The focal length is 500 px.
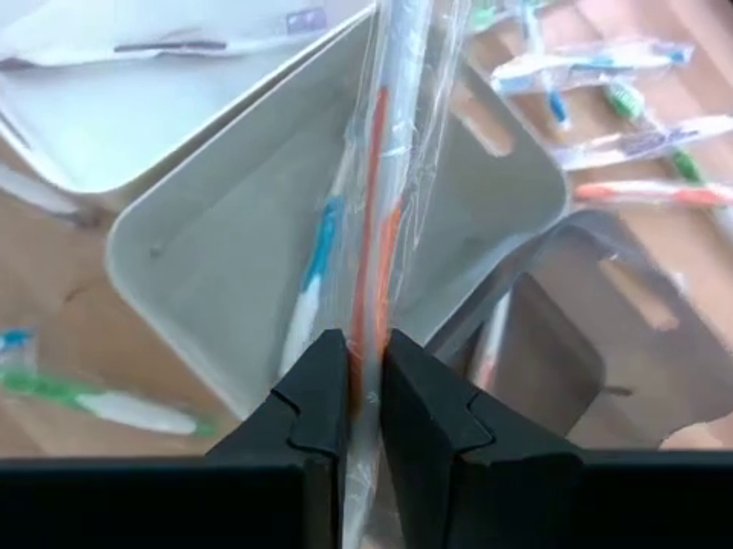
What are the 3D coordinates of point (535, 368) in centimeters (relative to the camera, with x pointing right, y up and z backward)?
(10.8, -6.1, -33.3)

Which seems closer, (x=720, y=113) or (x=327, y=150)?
(x=327, y=150)

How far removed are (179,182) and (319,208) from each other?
0.327 feet

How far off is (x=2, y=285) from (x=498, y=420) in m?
0.267

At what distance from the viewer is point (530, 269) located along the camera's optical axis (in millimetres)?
341

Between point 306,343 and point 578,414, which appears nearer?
point 306,343

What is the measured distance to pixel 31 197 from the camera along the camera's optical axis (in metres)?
0.248

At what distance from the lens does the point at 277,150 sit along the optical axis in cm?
29.2

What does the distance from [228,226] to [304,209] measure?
46 millimetres

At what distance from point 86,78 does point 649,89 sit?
390mm

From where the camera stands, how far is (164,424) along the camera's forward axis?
0.257 meters

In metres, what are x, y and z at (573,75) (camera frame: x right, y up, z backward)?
(0.141, 0.137, -0.352)

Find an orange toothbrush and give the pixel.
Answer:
(373, 199)

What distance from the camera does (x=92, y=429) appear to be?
247 mm

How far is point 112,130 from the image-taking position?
26.2 centimetres

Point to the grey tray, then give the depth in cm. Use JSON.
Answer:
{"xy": [220, 229], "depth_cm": 27.9}

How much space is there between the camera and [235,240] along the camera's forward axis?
281 mm

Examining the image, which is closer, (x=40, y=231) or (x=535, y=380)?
(x=40, y=231)

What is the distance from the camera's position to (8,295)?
24.1 centimetres
